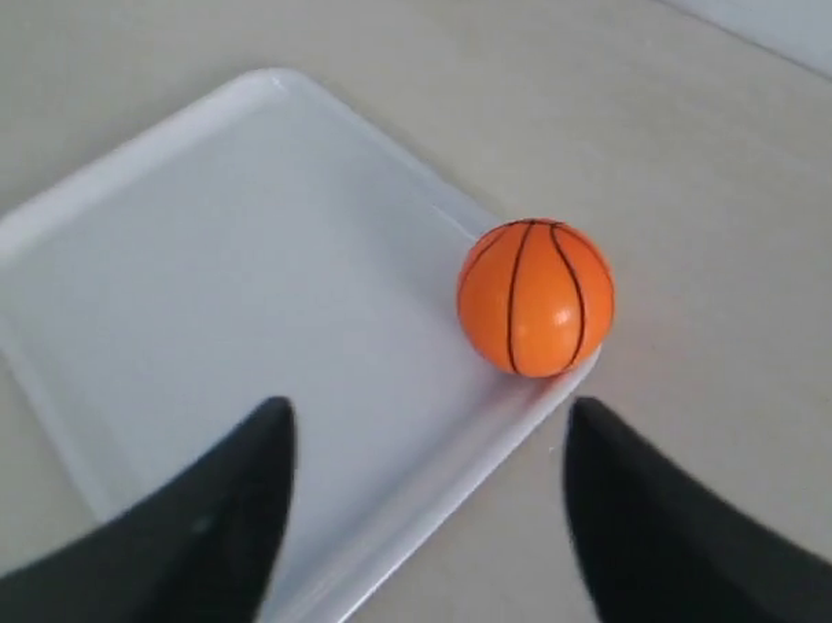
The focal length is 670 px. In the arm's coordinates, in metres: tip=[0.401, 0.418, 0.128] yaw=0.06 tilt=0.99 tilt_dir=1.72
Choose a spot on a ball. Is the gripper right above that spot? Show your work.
Ball: pixel (536, 283)
Going straight down, the gripper lands at: (476, 593)
Offset right in the image ≈ 0.025 m
Offset up in the image ≈ 0.080 m
Image right, in the arm's axes = (cos(yaw), sin(yaw)) = (cos(0.06), sin(0.06)) = (0.998, 0.060)
Image up, in the arm's axes = (-sin(yaw), cos(yaw)) = (-0.060, 0.998)
Move = offset right * image right + offset up * image up = 0.025 * (0.998, 0.060) + 0.080 * (-0.060, 0.998) = (0.020, 0.081) m
New position = tip + move = (0.401, 0.418) + (0.020, 0.081) = (0.421, 0.499) m
Length of the move = sqrt(0.020^2 + 0.081^2) = 0.083 m
Lined up (within 0.02 m)? 0.083 >= 0.02, so no
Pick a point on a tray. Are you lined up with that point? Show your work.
Tray: pixel (261, 249)
Going straight down, the gripper lands at: (476, 593)
Offset right in the image ≈ -0.098 m
Offset up in the image ≈ 0.151 m
Image right, in the arm's axes = (cos(yaw), sin(yaw)) = (cos(0.06), sin(0.06)) = (0.998, 0.060)
Image up, in the arm's axes = (-sin(yaw), cos(yaw)) = (-0.060, 0.998)
Move = offset right * image right + offset up * image up = -0.098 * (0.998, 0.060) + 0.151 * (-0.060, 0.998) = (-0.107, 0.145) m
New position = tip + move = (0.401, 0.418) + (-0.107, 0.145) = (0.294, 0.563) m
Length of the move = sqrt((-0.107)^2 + 0.145^2) = 0.180 m
Lined up (within 0.02 m)? 0.180 >= 0.02, so no
